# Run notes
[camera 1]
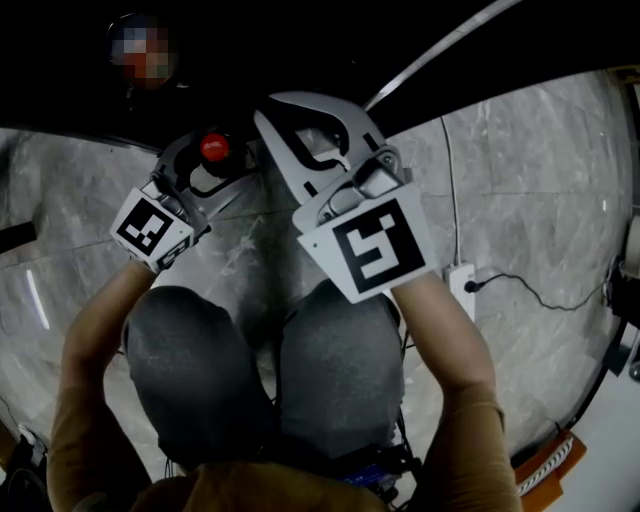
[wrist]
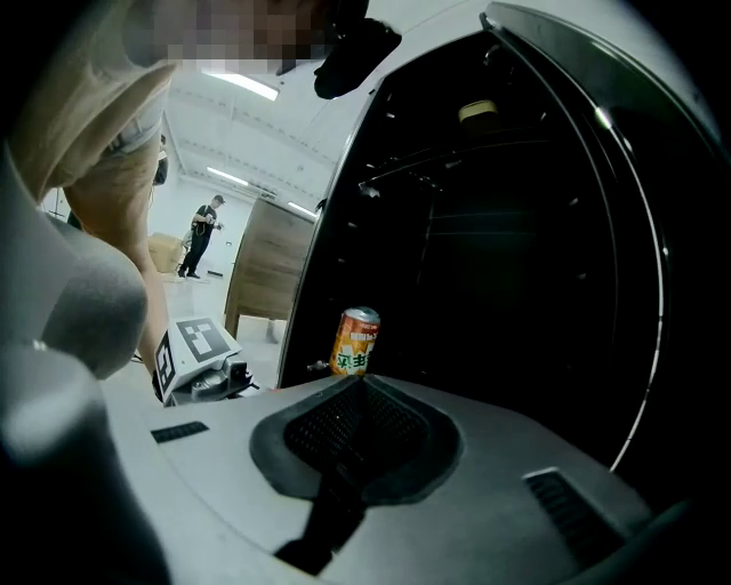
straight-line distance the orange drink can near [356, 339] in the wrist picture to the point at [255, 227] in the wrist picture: 0.79 meters
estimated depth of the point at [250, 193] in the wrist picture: 4.03 meters
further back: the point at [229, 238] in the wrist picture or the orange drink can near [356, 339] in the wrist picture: The point at [229, 238] in the wrist picture
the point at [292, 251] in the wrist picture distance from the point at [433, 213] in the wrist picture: 0.71 meters
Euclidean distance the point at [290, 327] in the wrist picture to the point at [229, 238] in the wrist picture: 5.24 meters
